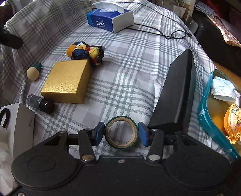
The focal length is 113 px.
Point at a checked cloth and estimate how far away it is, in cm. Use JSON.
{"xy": [135, 63], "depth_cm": 24.4}
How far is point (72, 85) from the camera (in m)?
0.18
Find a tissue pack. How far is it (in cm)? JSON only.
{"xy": [110, 19], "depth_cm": 28.2}
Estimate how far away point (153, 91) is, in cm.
20.5
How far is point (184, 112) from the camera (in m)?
0.12
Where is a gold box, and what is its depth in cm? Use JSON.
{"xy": [67, 81], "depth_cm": 18.2}
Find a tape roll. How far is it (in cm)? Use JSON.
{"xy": [121, 132], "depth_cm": 16.9}
